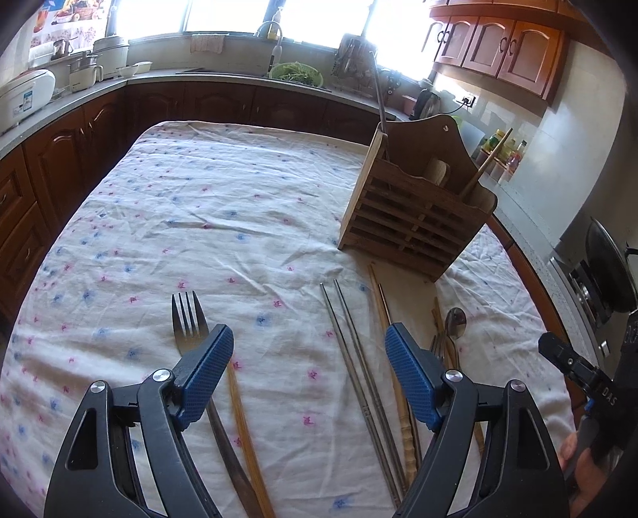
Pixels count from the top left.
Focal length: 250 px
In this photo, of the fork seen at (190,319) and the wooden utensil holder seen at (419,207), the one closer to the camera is the fork.
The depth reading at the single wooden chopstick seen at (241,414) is 5.5 in.
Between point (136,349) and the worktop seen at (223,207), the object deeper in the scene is the worktop seen at (223,207).
